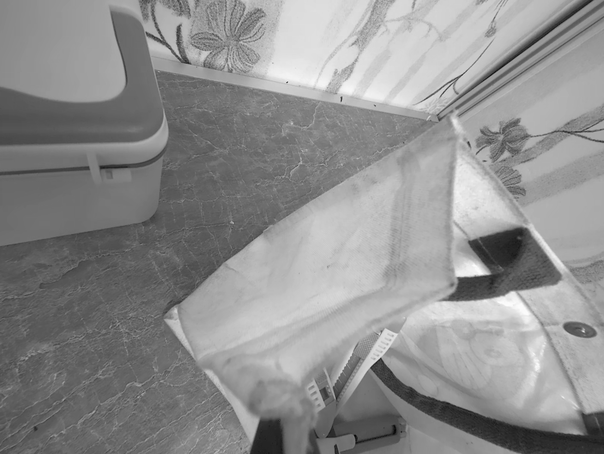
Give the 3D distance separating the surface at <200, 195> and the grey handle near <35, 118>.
16.3cm.
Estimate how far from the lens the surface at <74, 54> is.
12.8cm.
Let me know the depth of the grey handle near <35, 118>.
11.4cm.
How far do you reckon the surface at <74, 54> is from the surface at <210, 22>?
23.4cm.
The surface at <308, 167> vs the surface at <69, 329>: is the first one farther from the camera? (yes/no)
Yes.
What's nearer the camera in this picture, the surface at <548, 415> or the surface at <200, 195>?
The surface at <548, 415>.
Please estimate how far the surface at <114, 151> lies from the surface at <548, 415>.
31.1cm.
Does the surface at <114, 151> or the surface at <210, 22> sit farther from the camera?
The surface at <210, 22>.
